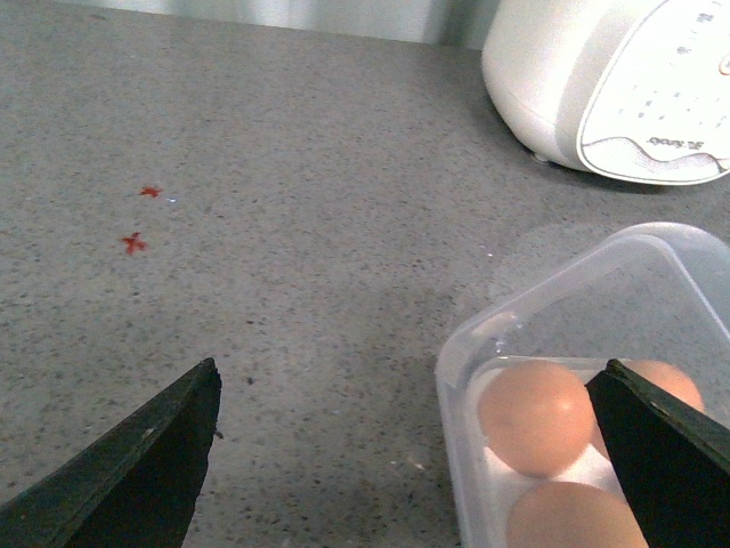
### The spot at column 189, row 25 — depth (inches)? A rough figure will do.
19 in

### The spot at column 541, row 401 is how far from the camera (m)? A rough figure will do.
0.16 m

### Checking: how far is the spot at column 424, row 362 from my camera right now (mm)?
234 mm

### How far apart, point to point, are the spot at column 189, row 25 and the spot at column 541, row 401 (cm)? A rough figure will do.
50 cm

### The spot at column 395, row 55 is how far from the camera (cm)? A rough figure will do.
50 cm

